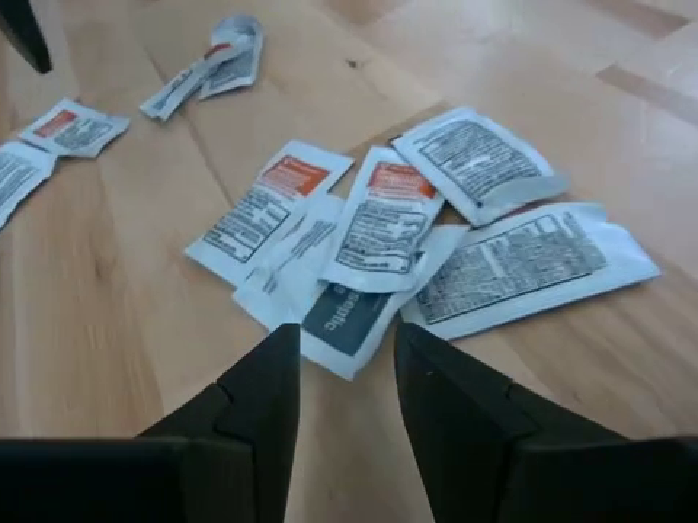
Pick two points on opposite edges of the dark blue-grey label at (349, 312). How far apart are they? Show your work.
Real size: about 1.6 cm
Edge pixels: (321, 296), (371, 326)
Apparent size = sqrt((371 - 321)^2 + (326 - 296)^2) = 58 px
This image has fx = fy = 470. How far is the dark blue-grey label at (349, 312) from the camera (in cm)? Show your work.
Distance from the camera = focal length * real size / apparent size = 470 * 1.6 / 58 = 13.0 cm
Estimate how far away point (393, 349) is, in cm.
12.5
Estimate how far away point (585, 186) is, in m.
0.139
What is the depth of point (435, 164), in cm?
15.3
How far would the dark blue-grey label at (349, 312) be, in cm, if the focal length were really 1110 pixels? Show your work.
Distance from the camera = focal length * real size / apparent size = 1110 * 1.6 / 58 = 30.6 cm
